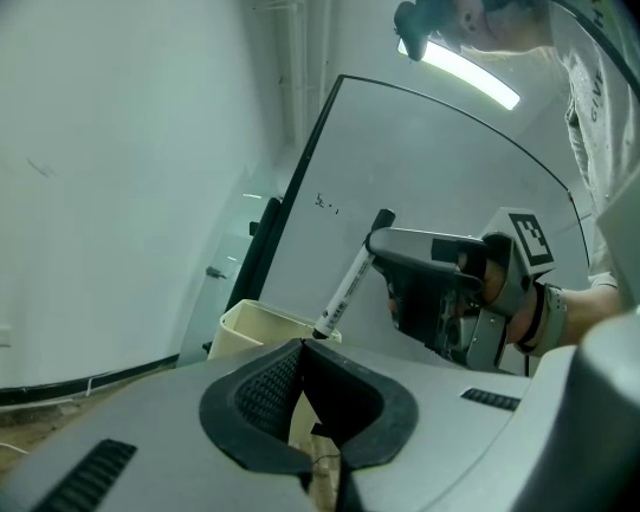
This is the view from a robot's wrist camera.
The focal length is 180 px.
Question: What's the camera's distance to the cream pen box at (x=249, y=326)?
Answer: 20.3 cm

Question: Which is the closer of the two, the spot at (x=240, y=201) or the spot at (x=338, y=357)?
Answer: the spot at (x=338, y=357)

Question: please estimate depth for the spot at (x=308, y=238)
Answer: 29.6 cm

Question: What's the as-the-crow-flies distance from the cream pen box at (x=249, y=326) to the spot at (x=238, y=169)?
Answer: 200.7 cm

